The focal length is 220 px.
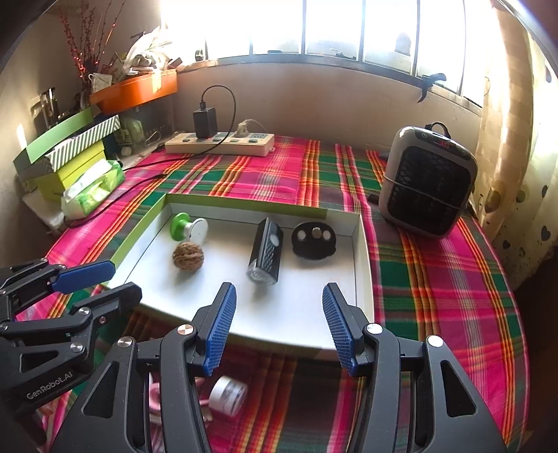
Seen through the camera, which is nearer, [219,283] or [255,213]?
[219,283]

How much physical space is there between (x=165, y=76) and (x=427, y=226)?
65.7 cm

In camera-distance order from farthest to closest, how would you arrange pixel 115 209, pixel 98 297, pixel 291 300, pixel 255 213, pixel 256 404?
pixel 115 209 > pixel 255 213 > pixel 291 300 > pixel 256 404 > pixel 98 297

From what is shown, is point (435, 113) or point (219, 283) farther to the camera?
point (435, 113)

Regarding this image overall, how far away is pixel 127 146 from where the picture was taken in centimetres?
45.8

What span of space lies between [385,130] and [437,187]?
32.6 centimetres

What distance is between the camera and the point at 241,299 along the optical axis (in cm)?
18.3

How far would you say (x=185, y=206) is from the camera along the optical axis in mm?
254

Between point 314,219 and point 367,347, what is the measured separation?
0.173 m

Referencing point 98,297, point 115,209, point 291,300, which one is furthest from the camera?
point 115,209

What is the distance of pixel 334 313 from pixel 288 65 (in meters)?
0.545

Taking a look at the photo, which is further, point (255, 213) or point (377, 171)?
point (377, 171)

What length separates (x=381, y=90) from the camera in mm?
380

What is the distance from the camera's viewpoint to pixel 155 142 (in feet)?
1.646

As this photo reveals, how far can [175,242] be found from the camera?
0.230 metres

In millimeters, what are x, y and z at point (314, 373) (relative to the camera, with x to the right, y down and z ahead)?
(29, 107, 138)

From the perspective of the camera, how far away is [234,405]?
0.334 feet

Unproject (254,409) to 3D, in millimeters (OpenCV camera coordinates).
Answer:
(-16, 127, 117)

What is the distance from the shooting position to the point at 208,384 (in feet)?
0.421

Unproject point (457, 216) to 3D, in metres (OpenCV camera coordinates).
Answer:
(0.220, -0.021, 0.194)

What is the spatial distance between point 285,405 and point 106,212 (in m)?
0.373

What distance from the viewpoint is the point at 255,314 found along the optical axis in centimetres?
17.4

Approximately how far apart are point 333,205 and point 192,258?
0.644 ft
